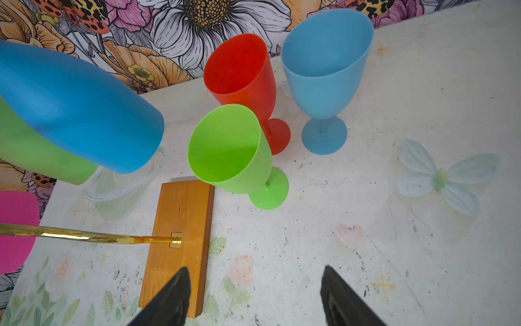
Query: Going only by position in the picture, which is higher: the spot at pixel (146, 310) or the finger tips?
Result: In the picture, the finger tips appear higher than the spot at pixel (146, 310).
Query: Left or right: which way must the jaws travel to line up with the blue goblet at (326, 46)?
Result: Right for the blue goblet at (326, 46).
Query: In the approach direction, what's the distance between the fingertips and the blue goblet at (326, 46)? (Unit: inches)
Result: Looks like 7.7 inches.
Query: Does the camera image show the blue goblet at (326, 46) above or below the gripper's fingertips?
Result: In the camera image, the blue goblet at (326, 46) is above the gripper's fingertips.
